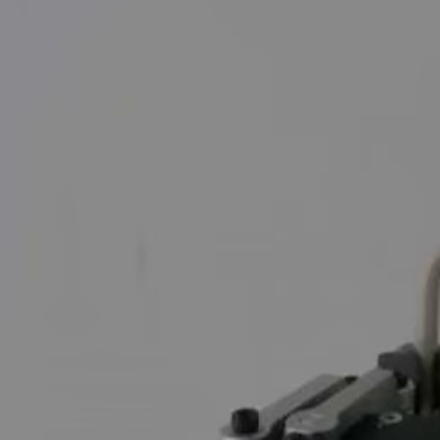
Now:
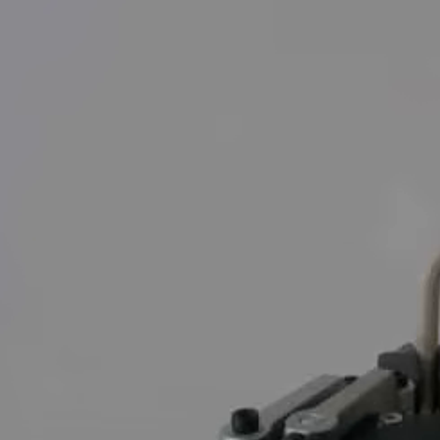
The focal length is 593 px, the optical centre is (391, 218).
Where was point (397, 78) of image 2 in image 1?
out of view
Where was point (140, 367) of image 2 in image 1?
[222, 33]
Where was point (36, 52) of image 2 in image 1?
out of view
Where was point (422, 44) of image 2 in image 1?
out of view
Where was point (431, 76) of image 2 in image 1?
out of view
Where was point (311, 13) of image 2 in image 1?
out of view
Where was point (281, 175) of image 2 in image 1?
out of view
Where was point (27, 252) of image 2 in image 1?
out of view
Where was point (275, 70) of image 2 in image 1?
out of view
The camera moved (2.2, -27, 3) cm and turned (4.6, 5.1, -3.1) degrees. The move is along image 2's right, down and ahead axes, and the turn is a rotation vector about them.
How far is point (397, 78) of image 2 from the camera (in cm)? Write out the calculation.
Match in image 1: out of view, so can't triangulate
Estimated depth ~ 54.8 cm
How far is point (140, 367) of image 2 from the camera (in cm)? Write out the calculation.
Match in image 1: (222, 33)
Lens distortion: small
With the camera's turn undone = (222, 33) rotated by (-4.6, -5.1, 3.1) degrees = (177, 69)
Shift in y = 69 - 367 = -298 px
Pixels from centre = 69 - 218 = -149 px
Depth = (focal length * move down - pixels from centre * move ahead) / shift = (593 * (-27) - (-149) * 3) / (-298) = (-16011 - (-447)) / (-298) = -15564 / (-298) = 52.2 cm
